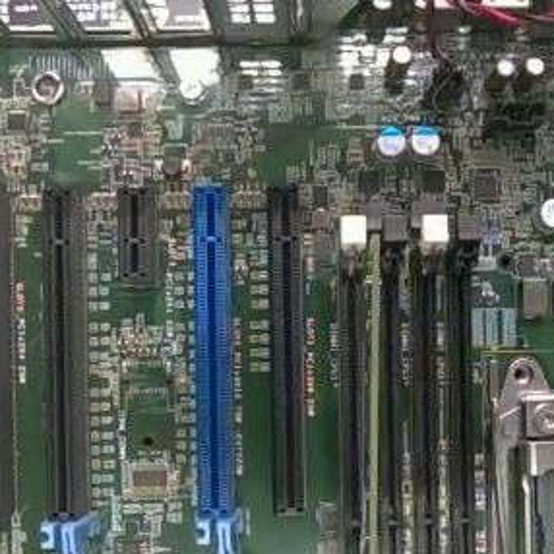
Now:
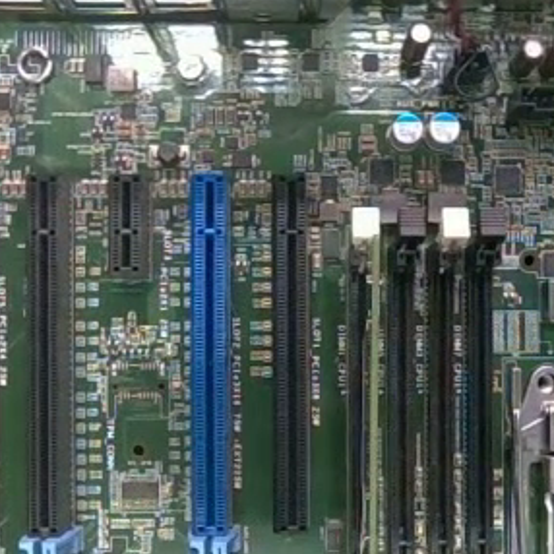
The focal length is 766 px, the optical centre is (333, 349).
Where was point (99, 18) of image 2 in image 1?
[107, 44]
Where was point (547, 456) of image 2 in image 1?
[524, 441]
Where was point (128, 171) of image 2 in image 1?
[135, 184]
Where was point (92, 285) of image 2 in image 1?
[103, 290]
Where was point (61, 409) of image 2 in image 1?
[76, 404]
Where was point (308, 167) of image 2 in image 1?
[301, 178]
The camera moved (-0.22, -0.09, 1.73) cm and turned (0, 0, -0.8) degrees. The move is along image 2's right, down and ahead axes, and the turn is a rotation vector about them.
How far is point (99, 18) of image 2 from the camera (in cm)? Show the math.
Same point in image 1: (107, 44)
Lens distortion: small
Without the rotation = (107, 44) rotated by (0, 0, 0.8) degrees = (111, 41)
Shift in y = 41 − 18 = 23 px
Pixels from centre = 41 − 349 = -308 px
Depth = (focal length × move down − pixels from centre × move ahead) ÷ shift = (766 × (-0.09) − (-308) × 1.73) ÷ 23 = (-68.94 − (-532.84)) ÷ 23 = 463.9 ÷ 23 = 20.2 cm
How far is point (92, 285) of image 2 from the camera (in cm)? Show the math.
Same point in image 1: (103, 290)
Lens distortion: small
Without the rotation = (103, 290) rotated by (0, 0, 0.8) degrees = (104, 287)
Shift in x = 104 − 92 = 12 px
Pixels from centre = 104 − 333 = -229 px
Depth = (focal length × move right − pixels from centre × move ahead) ÷ shift = (766 × (-0.22) − (-229) × 1.73) ÷ 12 = (-168.52 − (-396.17)) ÷ 12 = 227.65 ÷ 12 = 19.0 cm
